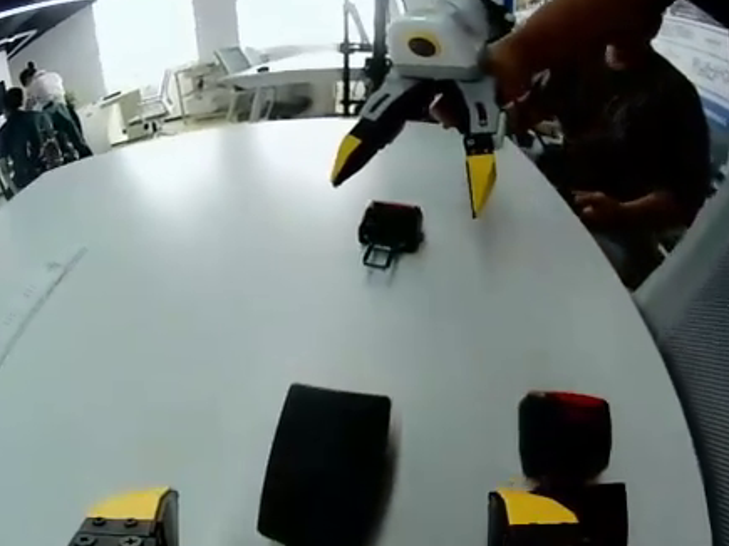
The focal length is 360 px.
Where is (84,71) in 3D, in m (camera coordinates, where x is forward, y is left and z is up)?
(2.937, 3.380, 2.789)

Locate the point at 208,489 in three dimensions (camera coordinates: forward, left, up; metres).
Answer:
(0.135, 0.073, -0.102)

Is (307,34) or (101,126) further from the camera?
(307,34)

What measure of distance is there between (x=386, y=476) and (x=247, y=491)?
67 mm

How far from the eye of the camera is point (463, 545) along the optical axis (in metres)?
0.120

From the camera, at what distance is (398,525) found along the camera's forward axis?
0.128 m

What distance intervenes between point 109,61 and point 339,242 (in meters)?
4.864

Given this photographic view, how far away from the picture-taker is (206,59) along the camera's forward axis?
325.5cm

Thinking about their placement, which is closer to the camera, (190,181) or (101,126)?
(190,181)

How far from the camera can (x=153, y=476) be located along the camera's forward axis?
0.135 m

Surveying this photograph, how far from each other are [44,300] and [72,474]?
8.16 inches

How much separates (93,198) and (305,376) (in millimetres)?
478

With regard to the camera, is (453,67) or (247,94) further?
(247,94)

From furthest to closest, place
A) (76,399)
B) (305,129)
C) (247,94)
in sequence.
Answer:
1. (247,94)
2. (305,129)
3. (76,399)

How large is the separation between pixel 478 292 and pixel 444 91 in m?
0.187

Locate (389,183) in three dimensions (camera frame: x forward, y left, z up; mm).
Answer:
(392, -29, 101)

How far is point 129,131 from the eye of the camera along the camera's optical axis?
2990 mm

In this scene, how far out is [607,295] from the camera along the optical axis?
0.258 m

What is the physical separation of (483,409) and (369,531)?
0.090 m

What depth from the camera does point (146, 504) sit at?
0.072 metres

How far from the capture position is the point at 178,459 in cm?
14.5

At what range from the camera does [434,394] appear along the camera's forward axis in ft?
0.605

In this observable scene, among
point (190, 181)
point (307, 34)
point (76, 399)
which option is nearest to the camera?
point (76, 399)
